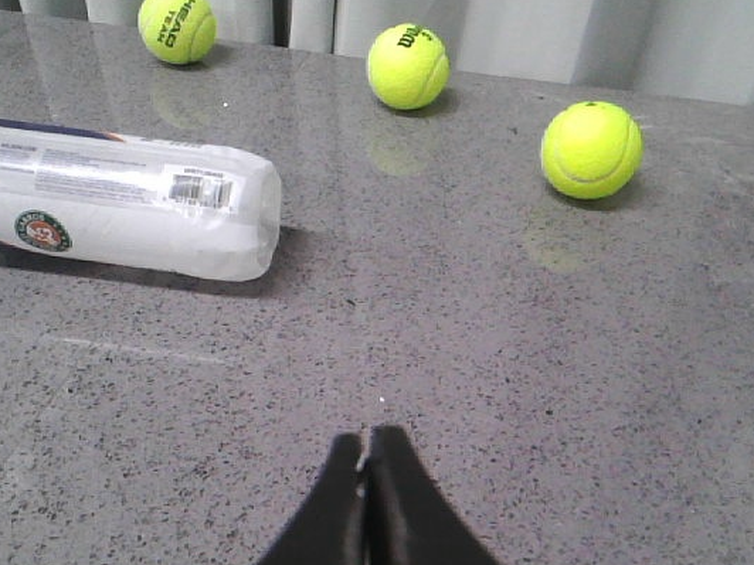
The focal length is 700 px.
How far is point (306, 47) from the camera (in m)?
0.70
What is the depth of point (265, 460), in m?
0.31
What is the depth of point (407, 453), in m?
0.10
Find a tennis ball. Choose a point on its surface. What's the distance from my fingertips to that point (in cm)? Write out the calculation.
Where the fingertips would meet: pixel (386, 483), depth ≈ 11.7 cm
Tennis ball: pixel (591, 149), depth ≈ 46.7 cm
Ahead = object depth − fingertip depth = 46.7 − 11.7 = 35.0 cm
Right of the fingertips ≈ 14.6 cm
Down from the fingertips ≈ -12.7 cm
Distance = √(ahead² + right² + down²) = √(35.0² + 14.6² + (-12.7)²) = 40.0 cm
